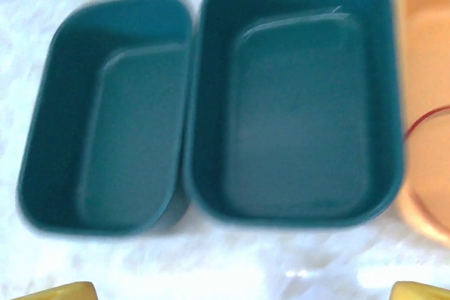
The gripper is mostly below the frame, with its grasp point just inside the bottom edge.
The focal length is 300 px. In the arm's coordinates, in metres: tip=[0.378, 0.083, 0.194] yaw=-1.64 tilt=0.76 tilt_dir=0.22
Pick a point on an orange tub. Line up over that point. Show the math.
Orange tub: at (440, 199)
Spot straight below the gripper: (295, 277)
Error right in the image ≈ 0.124 m
Error up in the image ≈ 0.063 m
Image right, in the arm's axes = (cos(yaw), sin(yaw)) = (cos(-1.64), sin(-1.64)) = (-0.069, -0.998)
Image up, in the arm's axes = (-sin(yaw), cos(yaw)) = (0.998, -0.069)
Move = error right × image right + error up × image up = 0.124 × (-0.069, -0.998) + 0.063 × (0.998, -0.069) = (0.054, -0.128) m
New position = tip + move = (0.378, 0.083) + (0.054, -0.128) = (0.432, -0.045) m
Length of the move = √(0.054² + (-0.128)²) = 0.139 m
Lined up before the move (within 0.02 m)? 0.139 ≥ 0.02, so no
